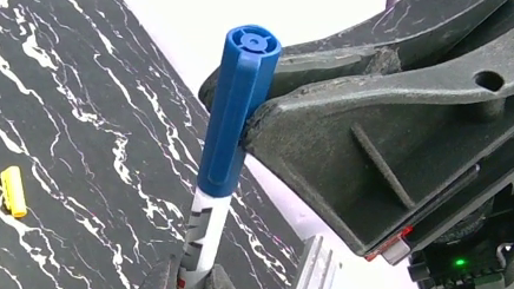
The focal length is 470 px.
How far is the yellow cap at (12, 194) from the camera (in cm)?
38.3
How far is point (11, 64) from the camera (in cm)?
44.3
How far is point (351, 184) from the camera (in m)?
0.15
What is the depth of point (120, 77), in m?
0.57
